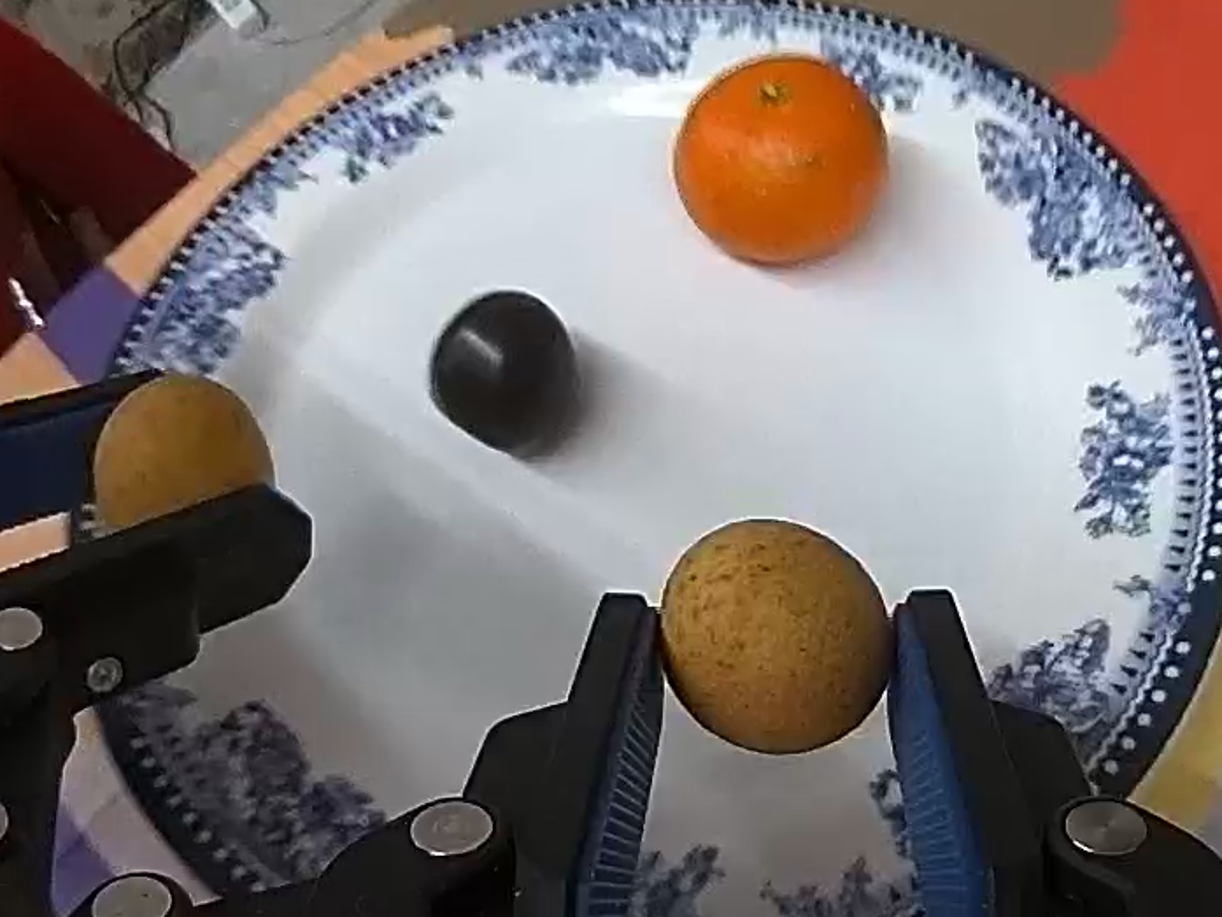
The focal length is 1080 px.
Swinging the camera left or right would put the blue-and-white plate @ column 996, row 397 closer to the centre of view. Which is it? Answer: right
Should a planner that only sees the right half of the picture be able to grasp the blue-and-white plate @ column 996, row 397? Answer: yes
